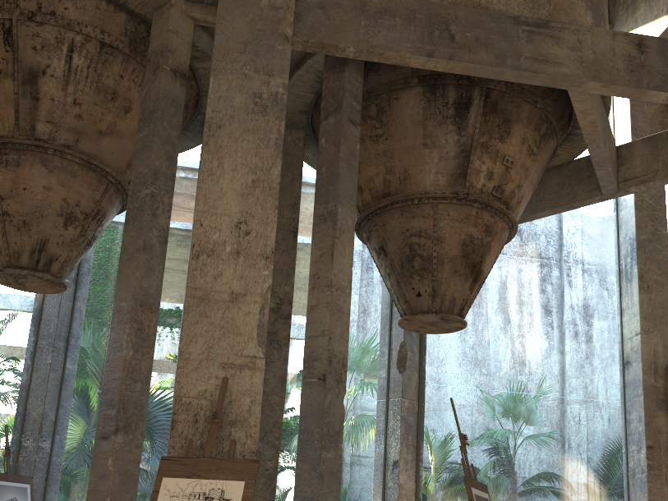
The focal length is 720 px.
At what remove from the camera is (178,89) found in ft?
25.0

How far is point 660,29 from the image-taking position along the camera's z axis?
1263cm

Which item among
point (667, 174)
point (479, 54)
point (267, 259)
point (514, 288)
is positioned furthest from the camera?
point (514, 288)

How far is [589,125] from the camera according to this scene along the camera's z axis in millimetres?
8383

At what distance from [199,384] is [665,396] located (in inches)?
349

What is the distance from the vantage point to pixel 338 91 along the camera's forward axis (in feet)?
25.7

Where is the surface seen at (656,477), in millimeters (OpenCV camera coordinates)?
(4896, 3434, 10790)

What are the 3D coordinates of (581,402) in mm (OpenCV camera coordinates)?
(17863, 11002, 51955)

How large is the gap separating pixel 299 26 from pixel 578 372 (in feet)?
161

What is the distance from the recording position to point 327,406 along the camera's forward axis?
6.55 metres

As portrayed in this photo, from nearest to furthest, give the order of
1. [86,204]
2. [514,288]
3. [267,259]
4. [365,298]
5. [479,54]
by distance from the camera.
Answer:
[267,259]
[479,54]
[86,204]
[365,298]
[514,288]

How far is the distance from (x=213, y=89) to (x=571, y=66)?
383 cm

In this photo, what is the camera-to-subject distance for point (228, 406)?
5.00 m

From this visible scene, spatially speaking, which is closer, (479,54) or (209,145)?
(209,145)

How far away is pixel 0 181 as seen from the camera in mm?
7736

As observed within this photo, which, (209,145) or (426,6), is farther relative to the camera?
(426,6)

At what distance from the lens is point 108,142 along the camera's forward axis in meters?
8.11

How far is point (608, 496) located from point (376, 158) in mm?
47462

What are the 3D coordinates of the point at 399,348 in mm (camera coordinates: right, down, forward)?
(1022, 1525, 11178)

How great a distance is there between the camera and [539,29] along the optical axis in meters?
7.80

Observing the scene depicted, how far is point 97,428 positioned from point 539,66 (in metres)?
5.55

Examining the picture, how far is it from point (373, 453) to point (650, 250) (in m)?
35.9

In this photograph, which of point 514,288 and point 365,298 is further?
point 514,288
